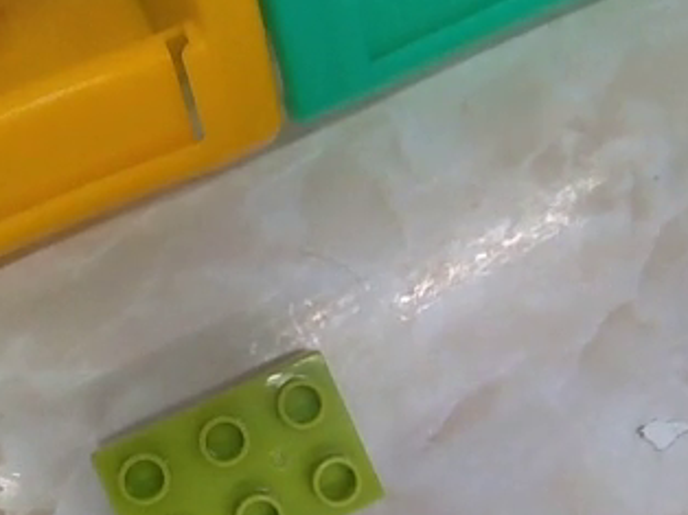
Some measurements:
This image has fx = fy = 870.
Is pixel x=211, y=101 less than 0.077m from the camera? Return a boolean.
false

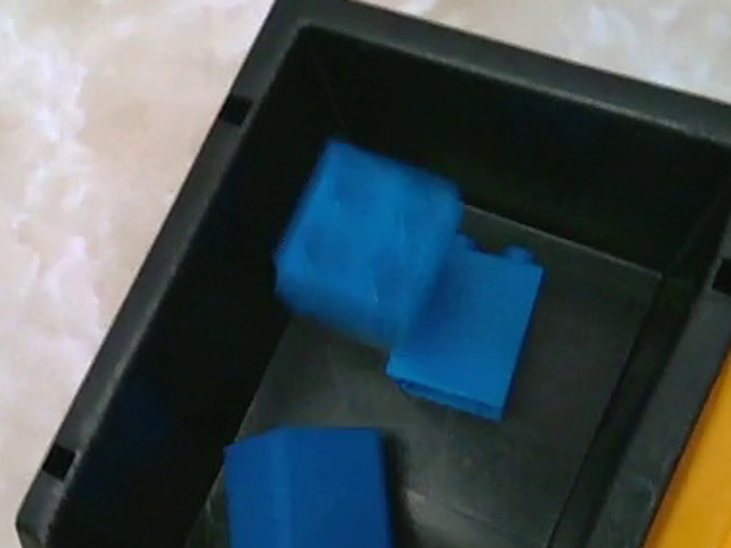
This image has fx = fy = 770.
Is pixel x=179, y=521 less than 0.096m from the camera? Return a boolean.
false

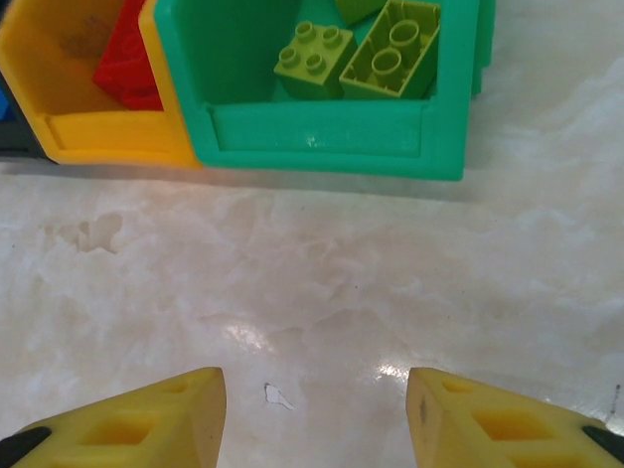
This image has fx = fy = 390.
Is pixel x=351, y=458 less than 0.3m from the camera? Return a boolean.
true

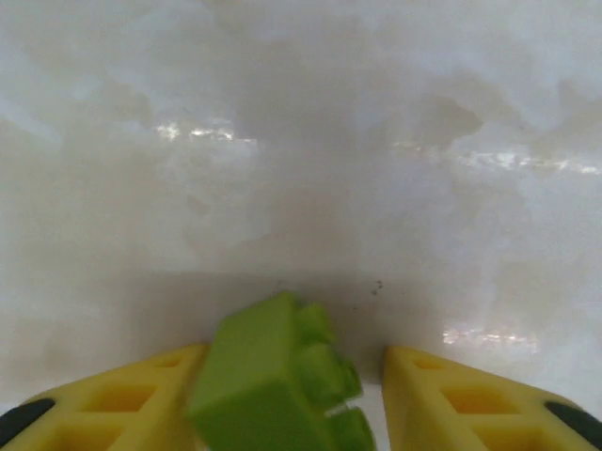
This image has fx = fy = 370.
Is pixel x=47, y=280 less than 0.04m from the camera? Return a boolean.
false

